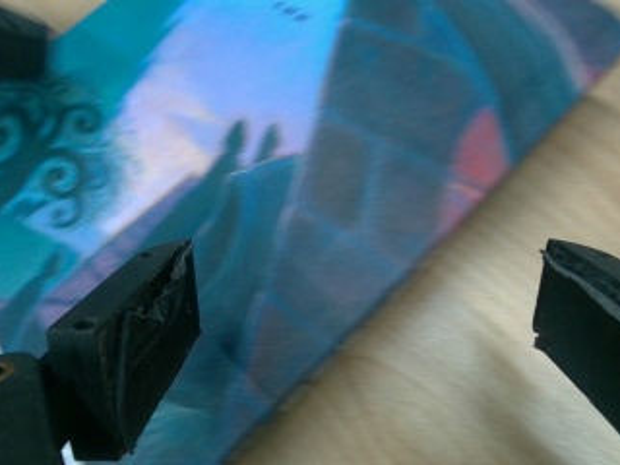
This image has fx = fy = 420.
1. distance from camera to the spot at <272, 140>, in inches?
Somewhere near 5.3 inches.
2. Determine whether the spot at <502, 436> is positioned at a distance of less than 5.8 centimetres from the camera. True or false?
false
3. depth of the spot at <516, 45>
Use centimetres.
The camera is 13.0 centimetres from the spot at <516, 45>.
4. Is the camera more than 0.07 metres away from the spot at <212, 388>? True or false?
true
